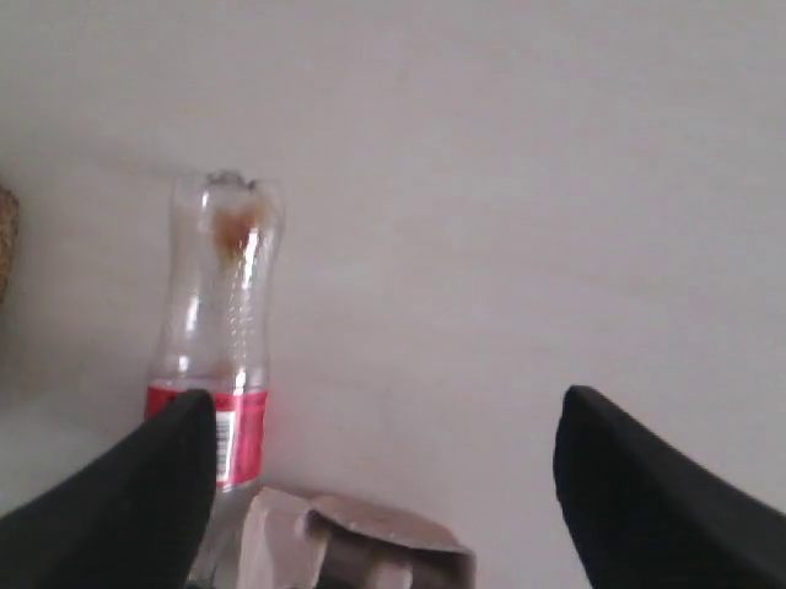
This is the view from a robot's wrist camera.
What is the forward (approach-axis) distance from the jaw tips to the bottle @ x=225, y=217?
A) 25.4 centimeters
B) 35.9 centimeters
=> A
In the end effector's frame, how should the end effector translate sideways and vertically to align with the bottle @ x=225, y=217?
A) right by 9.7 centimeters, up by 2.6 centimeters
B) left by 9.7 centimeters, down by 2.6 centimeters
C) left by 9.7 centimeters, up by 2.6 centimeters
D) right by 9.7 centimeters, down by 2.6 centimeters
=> B
